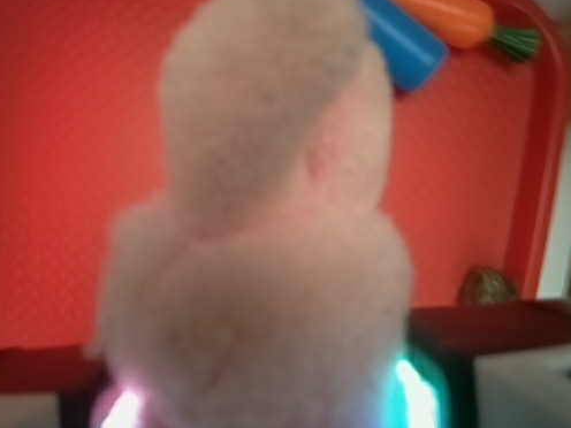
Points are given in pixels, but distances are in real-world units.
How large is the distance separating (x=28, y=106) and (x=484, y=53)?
0.285 metres

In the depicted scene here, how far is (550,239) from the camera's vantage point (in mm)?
253

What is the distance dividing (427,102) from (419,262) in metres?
0.100

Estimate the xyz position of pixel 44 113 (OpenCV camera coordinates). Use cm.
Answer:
(-14.5, -6.2, 22.0)

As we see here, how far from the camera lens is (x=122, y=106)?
224 mm

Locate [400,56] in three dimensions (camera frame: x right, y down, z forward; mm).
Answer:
(62, -85, 209)

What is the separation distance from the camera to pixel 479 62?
24.2 cm

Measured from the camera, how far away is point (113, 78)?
223mm

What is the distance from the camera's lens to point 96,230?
0.736ft

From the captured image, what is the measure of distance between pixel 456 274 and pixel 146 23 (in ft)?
0.813

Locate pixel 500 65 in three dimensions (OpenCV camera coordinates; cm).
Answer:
(13.8, -9.6, 24.4)

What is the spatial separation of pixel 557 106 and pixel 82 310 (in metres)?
0.323

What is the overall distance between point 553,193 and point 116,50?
0.283 metres

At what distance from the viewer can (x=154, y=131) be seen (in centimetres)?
22.7

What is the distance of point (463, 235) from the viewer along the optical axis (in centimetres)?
24.5

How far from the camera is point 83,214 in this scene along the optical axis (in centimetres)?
22.3

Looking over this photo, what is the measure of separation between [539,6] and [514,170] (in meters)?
0.103

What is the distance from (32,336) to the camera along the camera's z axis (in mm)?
223
